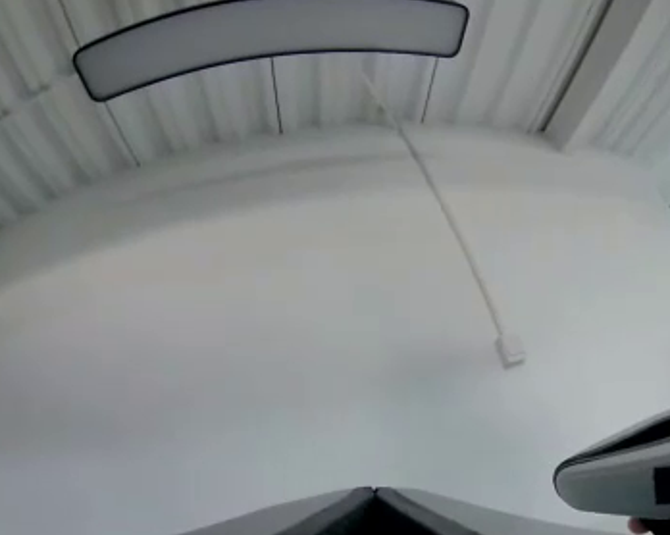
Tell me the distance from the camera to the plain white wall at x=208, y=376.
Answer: 694 mm
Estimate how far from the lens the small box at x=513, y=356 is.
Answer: 685 mm
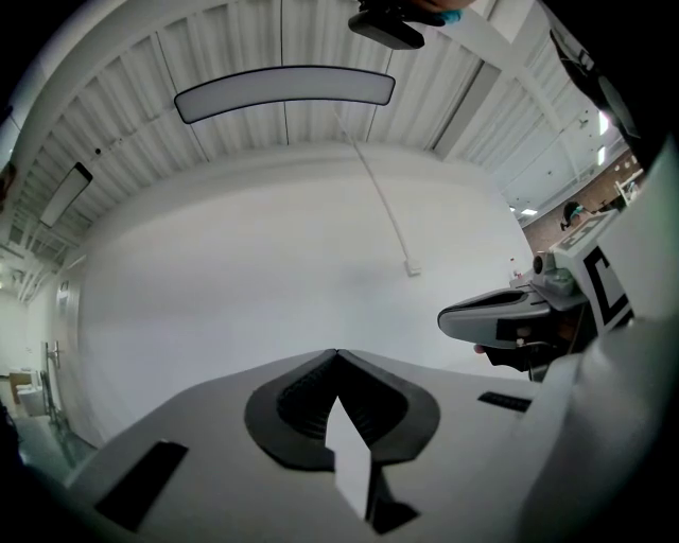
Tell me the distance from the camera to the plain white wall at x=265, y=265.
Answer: 708 mm
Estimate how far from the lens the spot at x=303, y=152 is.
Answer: 1004 mm
